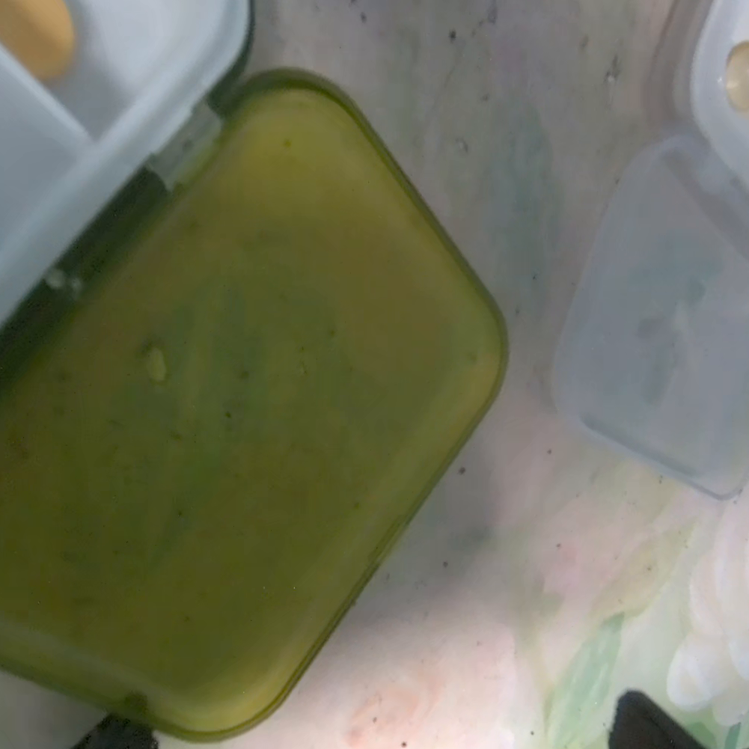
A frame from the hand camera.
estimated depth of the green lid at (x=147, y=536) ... 9.1 cm.
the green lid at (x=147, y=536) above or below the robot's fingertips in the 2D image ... Above.
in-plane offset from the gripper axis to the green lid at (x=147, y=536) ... Left by 4.1 cm / up by 3.1 cm.
